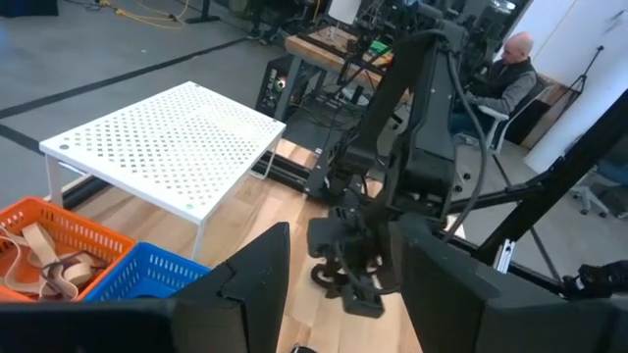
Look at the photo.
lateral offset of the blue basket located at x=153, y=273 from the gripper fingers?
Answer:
0.231 meters to the left to line up with the blue basket located at x=153, y=273.
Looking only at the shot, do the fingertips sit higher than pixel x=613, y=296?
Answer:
Yes.
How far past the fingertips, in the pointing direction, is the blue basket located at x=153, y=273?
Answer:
The blue basket located at x=153, y=273: 0.261 meters.
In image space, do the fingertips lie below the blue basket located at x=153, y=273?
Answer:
No.
